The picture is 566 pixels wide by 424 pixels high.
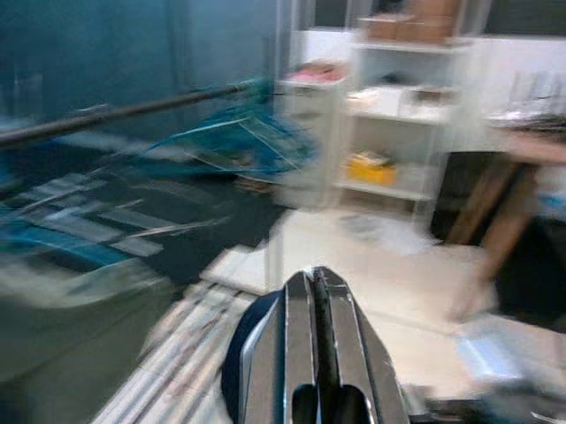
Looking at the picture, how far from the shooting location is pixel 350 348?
0.246ft

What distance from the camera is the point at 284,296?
92 mm

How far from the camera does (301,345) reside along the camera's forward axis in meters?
0.07

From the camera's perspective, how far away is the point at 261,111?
0.90 m

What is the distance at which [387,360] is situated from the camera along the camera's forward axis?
74 mm
